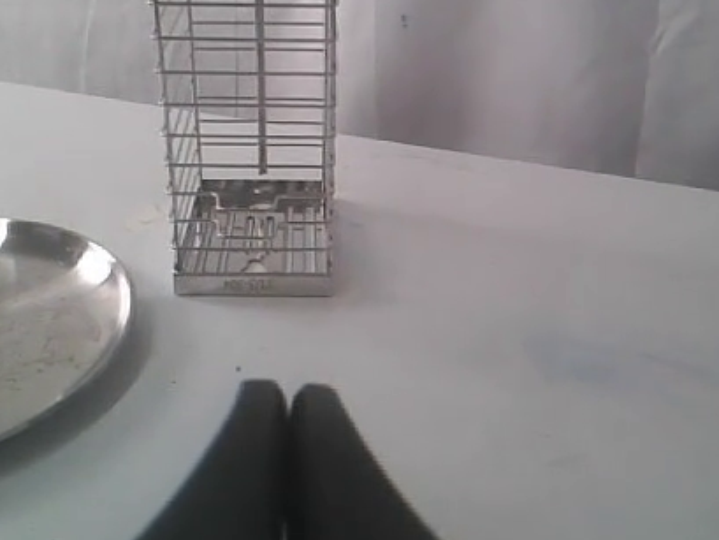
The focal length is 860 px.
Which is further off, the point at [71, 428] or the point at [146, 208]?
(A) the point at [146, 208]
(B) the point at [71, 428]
(A) the point at [146, 208]
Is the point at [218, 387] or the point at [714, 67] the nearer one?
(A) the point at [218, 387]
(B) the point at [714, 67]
(A) the point at [218, 387]
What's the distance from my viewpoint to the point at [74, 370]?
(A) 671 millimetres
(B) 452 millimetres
(B) 452 millimetres
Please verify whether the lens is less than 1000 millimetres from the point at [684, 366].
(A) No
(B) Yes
(B) Yes
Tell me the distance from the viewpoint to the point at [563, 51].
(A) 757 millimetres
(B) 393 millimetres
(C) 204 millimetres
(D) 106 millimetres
(A) 757 millimetres
